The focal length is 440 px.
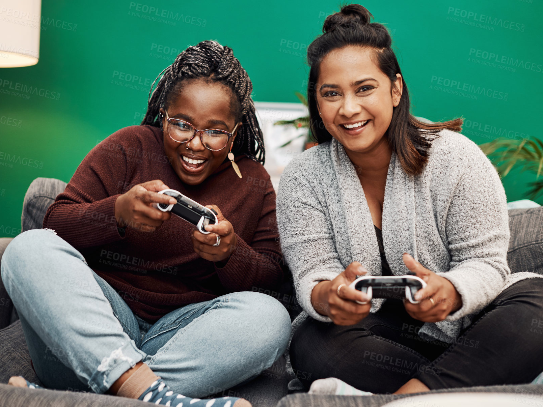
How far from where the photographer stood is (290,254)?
1111 mm

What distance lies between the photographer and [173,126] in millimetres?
1163

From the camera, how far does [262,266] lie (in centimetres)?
116

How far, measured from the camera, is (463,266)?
3.13ft

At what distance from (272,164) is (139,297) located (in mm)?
1017

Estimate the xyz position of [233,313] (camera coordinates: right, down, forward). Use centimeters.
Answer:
(-8, 24, 96)

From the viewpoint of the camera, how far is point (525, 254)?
3.86 ft

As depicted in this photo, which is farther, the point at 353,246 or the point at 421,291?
the point at 353,246

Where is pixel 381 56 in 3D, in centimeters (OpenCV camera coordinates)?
(26, -35, 106)

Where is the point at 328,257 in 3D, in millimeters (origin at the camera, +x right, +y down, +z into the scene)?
(140, 133, 1088)

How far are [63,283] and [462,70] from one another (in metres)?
2.11

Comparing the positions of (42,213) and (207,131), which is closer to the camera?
(207,131)

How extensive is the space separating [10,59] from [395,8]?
1.82 meters

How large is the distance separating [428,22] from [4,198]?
2.41 metres

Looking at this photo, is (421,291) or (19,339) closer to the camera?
(421,291)

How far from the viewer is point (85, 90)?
239cm

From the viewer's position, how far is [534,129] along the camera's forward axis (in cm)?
222

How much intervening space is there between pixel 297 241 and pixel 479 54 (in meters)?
1.71

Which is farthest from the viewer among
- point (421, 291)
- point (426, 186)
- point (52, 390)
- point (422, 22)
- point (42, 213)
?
point (422, 22)

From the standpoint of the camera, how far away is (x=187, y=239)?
1177 millimetres

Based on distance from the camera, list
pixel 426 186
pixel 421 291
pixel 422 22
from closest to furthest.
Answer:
1. pixel 421 291
2. pixel 426 186
3. pixel 422 22

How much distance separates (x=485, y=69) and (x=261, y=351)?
77.0 inches

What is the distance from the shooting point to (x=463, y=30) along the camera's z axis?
7.27 feet
